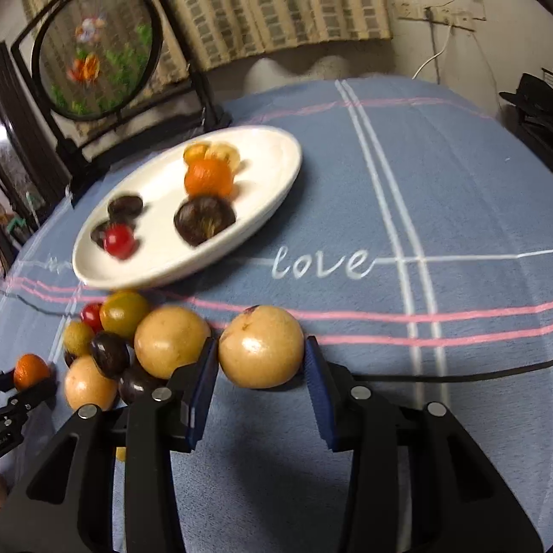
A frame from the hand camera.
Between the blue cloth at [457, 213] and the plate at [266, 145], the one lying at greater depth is the plate.
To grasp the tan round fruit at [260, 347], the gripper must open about 0.039m.
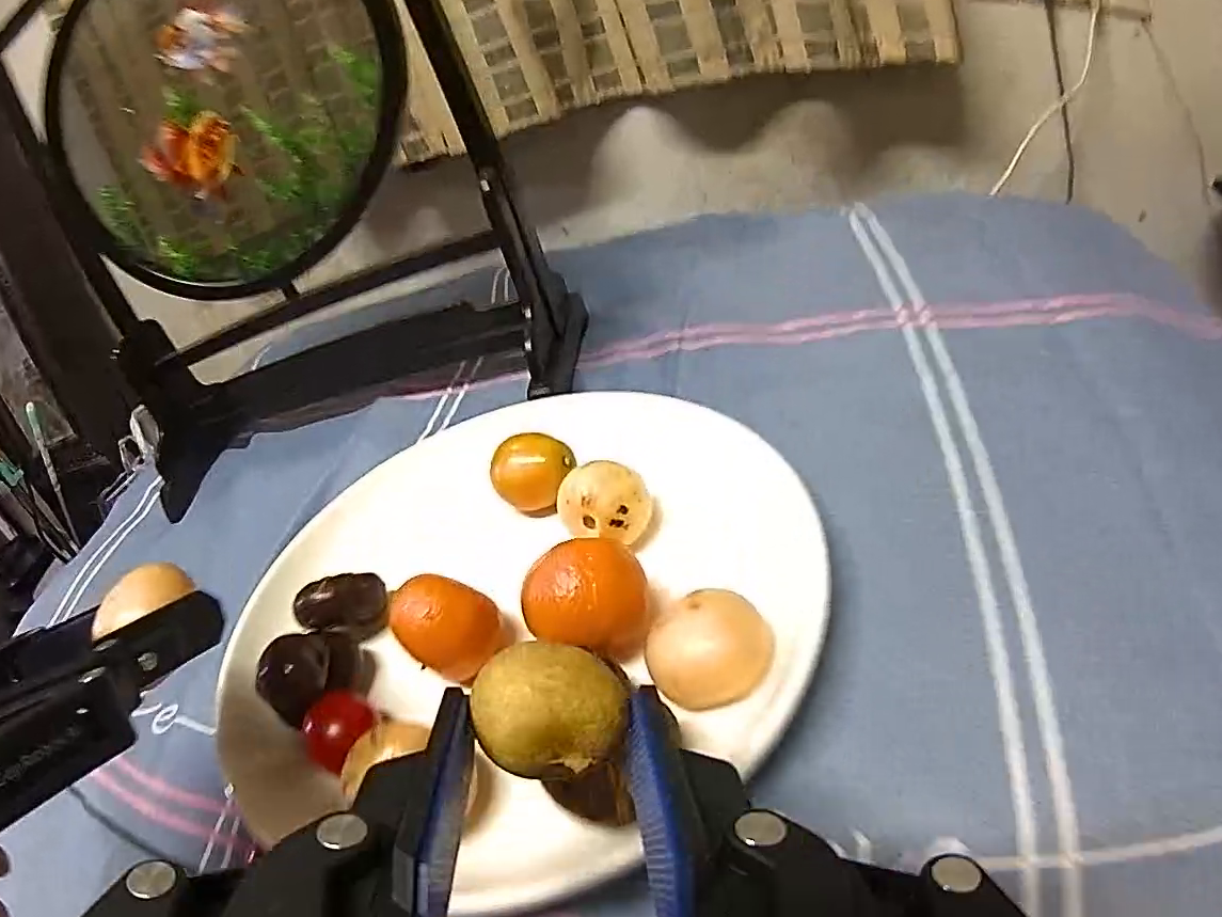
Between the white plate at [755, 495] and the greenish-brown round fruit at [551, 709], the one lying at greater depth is the white plate.
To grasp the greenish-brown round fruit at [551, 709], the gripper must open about 0.027m.
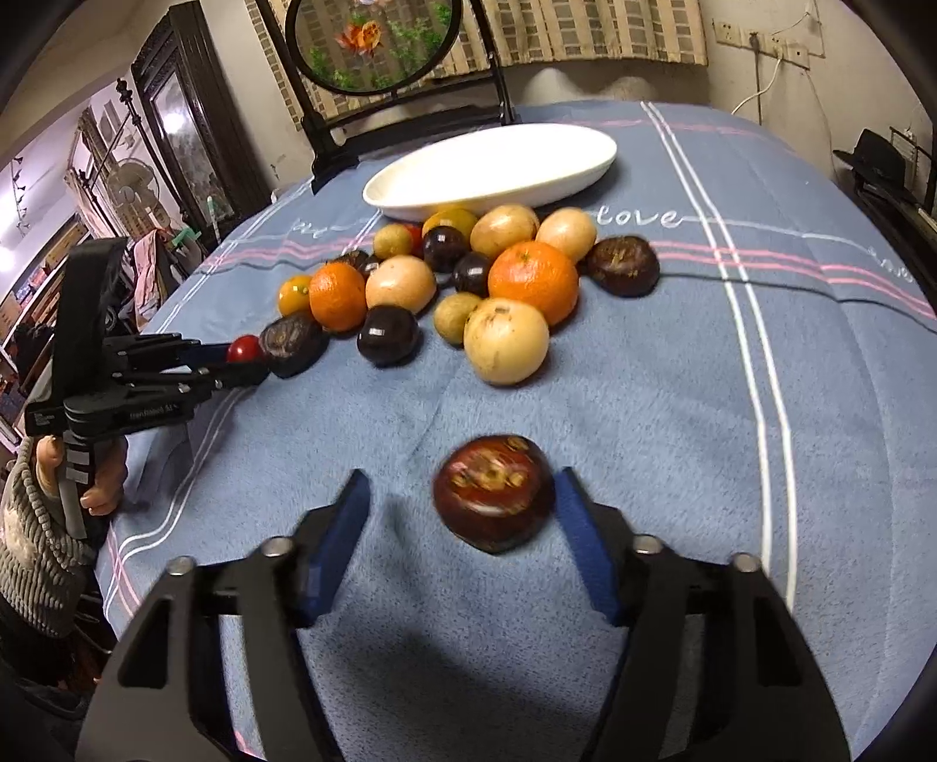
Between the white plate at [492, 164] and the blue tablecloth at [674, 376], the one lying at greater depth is the white plate.
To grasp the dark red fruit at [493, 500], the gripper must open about 0.040m.
